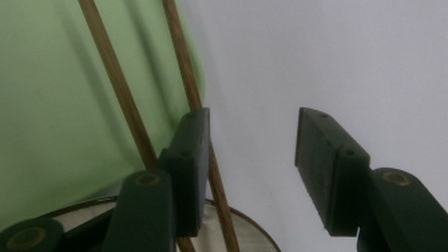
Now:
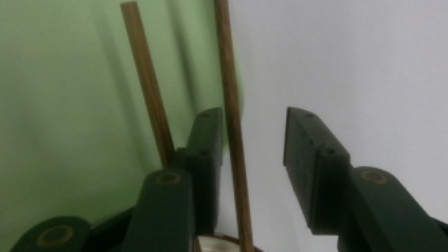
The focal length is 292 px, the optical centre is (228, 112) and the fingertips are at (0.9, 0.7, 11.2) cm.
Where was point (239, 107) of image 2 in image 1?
[200, 96]
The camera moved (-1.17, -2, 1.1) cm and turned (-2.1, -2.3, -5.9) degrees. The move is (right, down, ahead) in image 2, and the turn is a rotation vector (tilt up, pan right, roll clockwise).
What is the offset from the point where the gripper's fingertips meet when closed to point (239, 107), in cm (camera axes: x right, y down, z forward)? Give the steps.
Same point in image 1: (200, 96)
Lens distortion: small
With the camera's turn undone = (200, 96) rotated by (2.1, 2.3, 5.9) degrees = (214, 83)
Shift in x = 214 - 239 = -25 px
Pixels from centre = 214 - 228 = -14 px
Depth = (focal length * move right - pixels from centre * move ahead) / shift = (292 * (-1.17) - (-14) * 1.1) / (-25) = (-341.64 - (-15.4)) / (-25) = -326.24 / (-25) = 13.0 cm
Right of the camera = (x - centre x) * depth / focal length = (239 - 228) * 13.0 / 292 = 0.5 cm
Down from the camera = (y - centre y) * depth / focal length = (107 - 112) * 13.0 / 292 = -0.2 cm
From the fingertips = (right, down, depth) - fingertips = (0.5, -0.2, 13.0) - (0.9, 0.7, 11.2) = (-0.4, -0.9, 1.8) cm
If I closed now, would that point be between the fingertips? no
